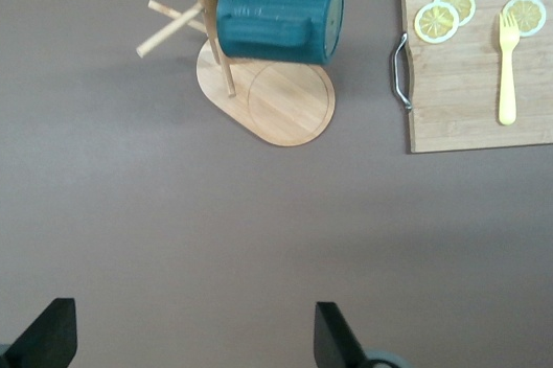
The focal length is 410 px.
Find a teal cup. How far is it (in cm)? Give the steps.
Location: (275, 16)
Edges: (216, 14), (342, 20)
Span in pixels = √((342 − 216)² + (20 − 14)²) = 126 px
Physical span ≈ 11.4 cm
Distance = focal length × physical span ÷ span in pixels = 410 × 11.4 ÷ 126 = 37.1 cm
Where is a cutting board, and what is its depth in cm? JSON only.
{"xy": [454, 73], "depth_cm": 58.3}
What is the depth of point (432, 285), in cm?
60.5
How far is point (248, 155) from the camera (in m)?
0.617
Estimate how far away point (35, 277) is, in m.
0.640
